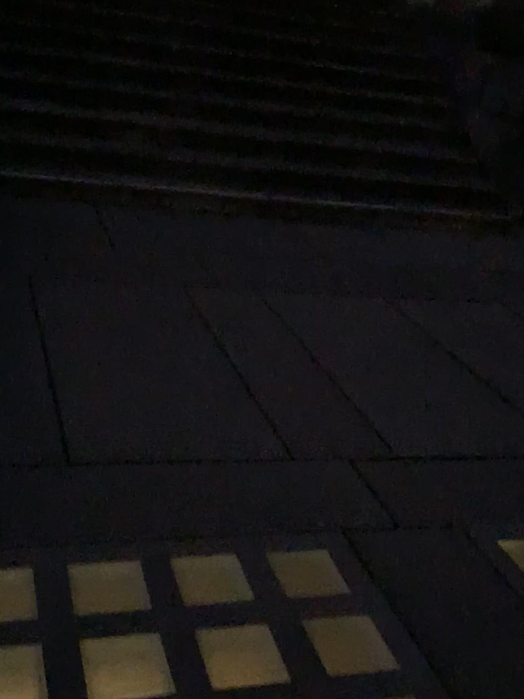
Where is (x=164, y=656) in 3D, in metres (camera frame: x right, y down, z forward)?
(-0.22, 0.69, 1.94)

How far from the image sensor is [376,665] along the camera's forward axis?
2.02 m

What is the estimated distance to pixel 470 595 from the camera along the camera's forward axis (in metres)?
2.33

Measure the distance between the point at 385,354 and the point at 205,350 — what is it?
83 centimetres

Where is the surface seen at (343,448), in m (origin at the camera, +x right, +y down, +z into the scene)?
(0.28, 0.34, 2.99)

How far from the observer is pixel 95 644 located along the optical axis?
194 cm

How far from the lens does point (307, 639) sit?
207cm

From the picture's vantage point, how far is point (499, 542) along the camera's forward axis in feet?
8.53

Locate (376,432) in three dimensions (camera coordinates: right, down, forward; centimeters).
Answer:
(42, 30, 314)

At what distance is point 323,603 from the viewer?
7.22ft

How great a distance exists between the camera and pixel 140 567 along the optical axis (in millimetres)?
2217

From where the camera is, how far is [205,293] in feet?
13.7

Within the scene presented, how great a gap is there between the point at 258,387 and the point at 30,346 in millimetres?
884

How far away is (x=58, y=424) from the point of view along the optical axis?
278cm

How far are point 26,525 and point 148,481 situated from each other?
42 cm
